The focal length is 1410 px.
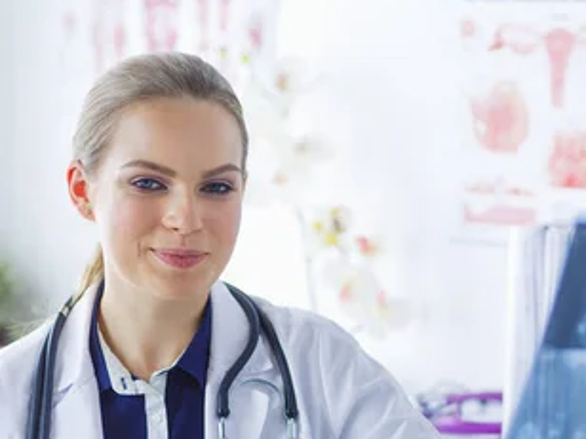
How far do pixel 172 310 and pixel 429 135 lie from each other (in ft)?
3.27

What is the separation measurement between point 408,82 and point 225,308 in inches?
38.7

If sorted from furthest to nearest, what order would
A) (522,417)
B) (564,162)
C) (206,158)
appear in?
(564,162), (206,158), (522,417)

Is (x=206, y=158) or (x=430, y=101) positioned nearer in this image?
(x=206, y=158)

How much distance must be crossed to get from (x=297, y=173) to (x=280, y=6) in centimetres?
34

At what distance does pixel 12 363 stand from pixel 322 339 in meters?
0.34

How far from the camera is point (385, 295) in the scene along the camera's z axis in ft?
8.09

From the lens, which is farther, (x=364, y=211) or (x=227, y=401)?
(x=364, y=211)

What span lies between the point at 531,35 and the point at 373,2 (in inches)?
13.0

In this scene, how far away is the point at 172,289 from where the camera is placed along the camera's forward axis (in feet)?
4.65

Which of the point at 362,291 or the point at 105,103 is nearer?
the point at 105,103

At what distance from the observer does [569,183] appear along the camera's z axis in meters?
2.28

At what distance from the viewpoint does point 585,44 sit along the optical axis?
225 centimetres

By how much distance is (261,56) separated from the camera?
2.65 metres

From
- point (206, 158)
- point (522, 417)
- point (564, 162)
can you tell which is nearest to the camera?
point (522, 417)

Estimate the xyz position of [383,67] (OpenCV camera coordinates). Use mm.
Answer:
(159, -267, 2495)

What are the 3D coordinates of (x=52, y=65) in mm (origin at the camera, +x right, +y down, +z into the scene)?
(-510, -326, 3004)

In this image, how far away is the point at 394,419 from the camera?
1512 millimetres

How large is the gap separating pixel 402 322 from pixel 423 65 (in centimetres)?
44

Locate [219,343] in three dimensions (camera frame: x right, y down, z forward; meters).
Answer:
(-0.08, 0.13, 1.54)

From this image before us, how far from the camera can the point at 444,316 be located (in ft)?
7.95

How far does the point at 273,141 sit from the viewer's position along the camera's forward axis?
2.50 metres

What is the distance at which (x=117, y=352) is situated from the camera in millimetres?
1542
